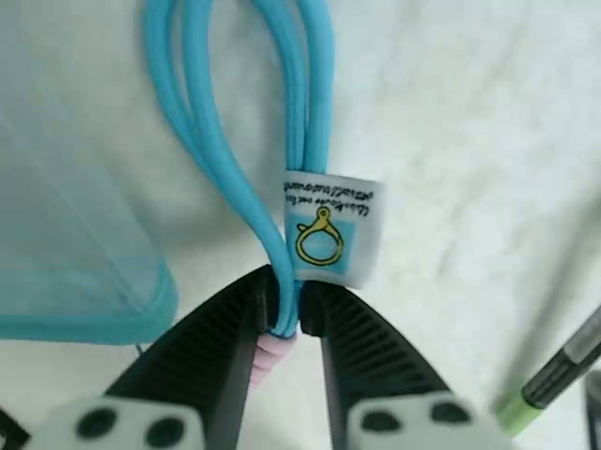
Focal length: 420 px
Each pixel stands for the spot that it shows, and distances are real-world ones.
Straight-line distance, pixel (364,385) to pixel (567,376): 11.4 centimeters.
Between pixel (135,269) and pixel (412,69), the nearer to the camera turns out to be pixel (412,69).
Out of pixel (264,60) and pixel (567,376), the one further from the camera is pixel (567,376).
